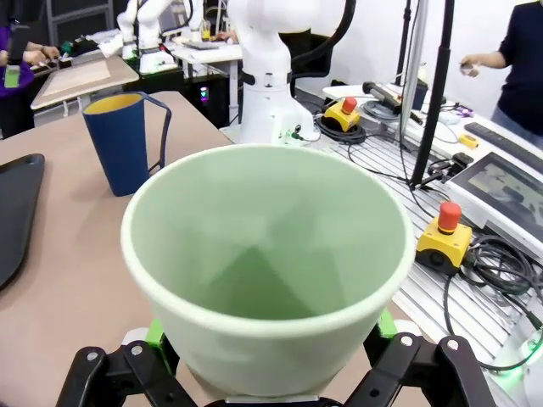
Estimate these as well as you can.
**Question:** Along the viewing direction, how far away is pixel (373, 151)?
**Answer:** 78.7 cm or so.

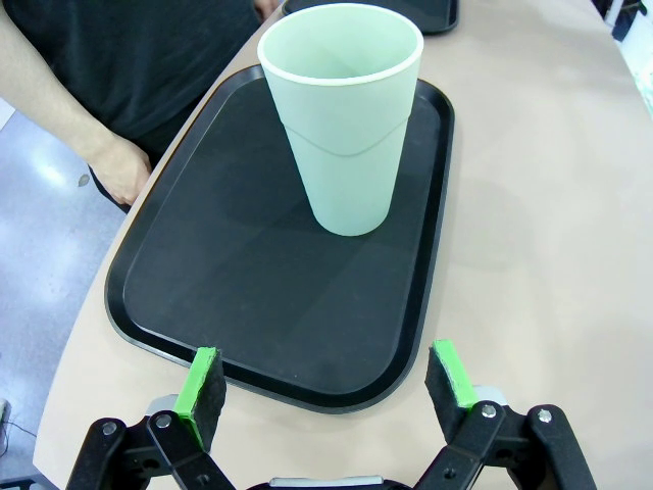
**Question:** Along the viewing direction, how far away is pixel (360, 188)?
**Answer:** 23.8 cm or so.

